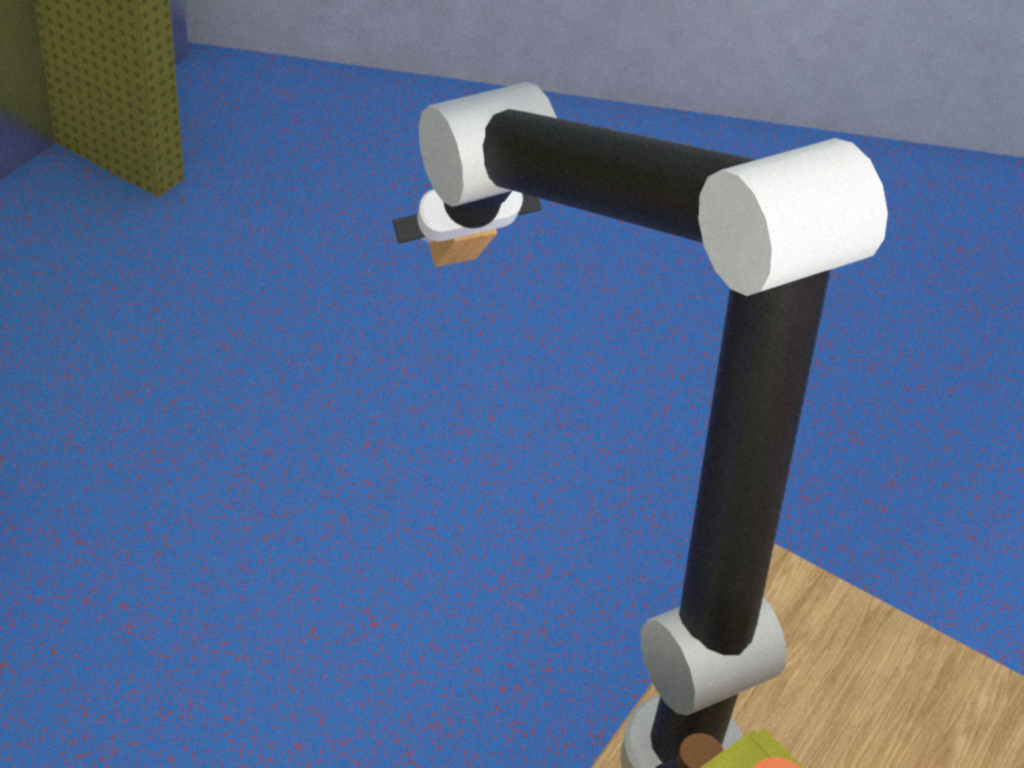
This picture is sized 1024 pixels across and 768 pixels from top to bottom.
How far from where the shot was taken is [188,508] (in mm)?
2638

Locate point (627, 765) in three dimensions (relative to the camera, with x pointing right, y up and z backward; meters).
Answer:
(0.092, -0.304, -1.284)

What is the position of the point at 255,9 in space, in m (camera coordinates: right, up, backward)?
(-0.553, 0.808, -3.473)

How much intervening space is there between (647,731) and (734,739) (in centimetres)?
7.0

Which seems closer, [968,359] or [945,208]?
[968,359]

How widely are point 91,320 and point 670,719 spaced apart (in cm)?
194.3

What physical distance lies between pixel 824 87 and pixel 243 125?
1.234m

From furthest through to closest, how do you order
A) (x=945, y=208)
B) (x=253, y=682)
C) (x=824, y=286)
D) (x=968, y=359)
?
(x=945, y=208), (x=968, y=359), (x=253, y=682), (x=824, y=286)

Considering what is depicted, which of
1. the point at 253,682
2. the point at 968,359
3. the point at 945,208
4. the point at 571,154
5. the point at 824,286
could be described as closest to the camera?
the point at 824,286

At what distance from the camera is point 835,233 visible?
35.97 inches

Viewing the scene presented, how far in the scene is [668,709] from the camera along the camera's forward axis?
1.231 m

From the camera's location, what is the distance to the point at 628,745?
1.283 m

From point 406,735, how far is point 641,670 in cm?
38.1

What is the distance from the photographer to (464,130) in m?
1.139

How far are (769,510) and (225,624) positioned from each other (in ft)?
5.151

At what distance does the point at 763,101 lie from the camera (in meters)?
3.483

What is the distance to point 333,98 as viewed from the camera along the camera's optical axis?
3451mm

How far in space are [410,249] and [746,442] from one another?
2156 millimetres

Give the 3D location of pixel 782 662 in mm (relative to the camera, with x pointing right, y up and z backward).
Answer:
(199, -205, -1185)

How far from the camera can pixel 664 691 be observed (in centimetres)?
119.8

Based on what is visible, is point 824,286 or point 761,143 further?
point 761,143

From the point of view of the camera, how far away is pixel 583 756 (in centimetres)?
237.2

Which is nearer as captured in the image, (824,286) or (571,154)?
(824,286)
